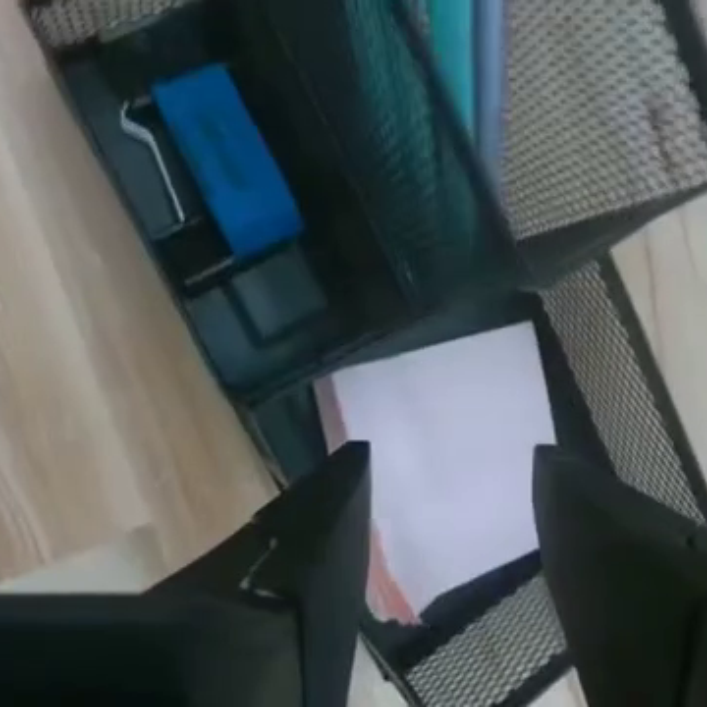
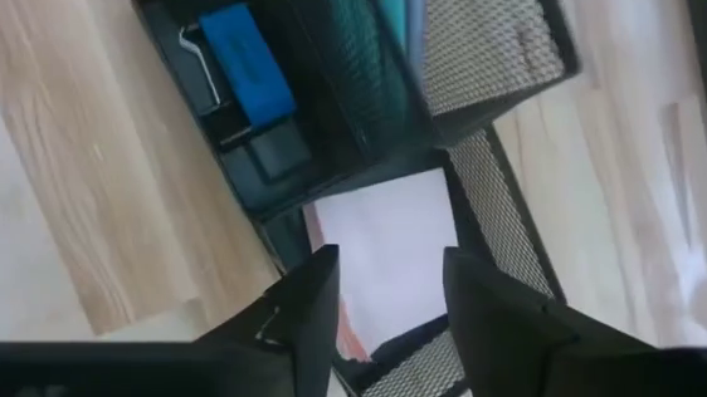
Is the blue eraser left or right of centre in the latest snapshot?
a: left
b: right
a
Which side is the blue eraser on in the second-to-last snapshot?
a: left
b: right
a
